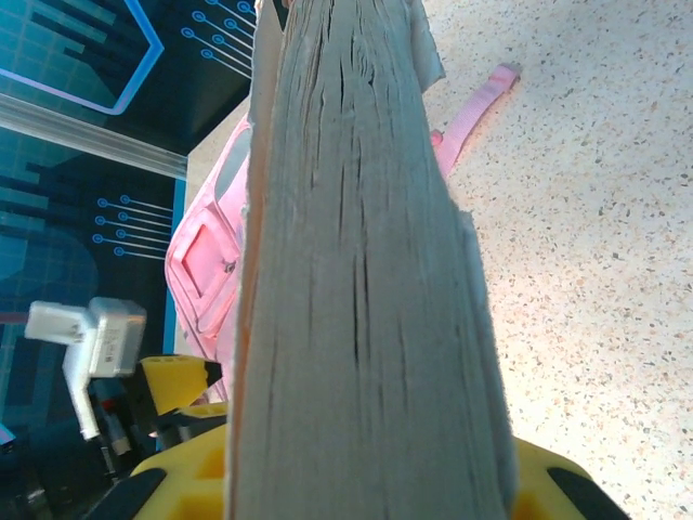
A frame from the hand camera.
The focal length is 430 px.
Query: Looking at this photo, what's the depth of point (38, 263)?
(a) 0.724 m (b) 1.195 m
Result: a
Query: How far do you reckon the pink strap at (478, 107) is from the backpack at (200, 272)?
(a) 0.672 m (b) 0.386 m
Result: b
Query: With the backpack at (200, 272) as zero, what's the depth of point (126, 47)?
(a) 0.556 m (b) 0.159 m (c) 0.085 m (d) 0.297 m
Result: c
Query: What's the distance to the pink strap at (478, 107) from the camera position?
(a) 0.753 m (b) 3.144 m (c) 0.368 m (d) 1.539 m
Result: c
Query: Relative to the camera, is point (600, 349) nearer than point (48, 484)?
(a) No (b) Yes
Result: a
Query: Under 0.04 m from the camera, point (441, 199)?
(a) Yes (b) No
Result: b
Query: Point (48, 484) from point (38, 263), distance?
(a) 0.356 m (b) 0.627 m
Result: b
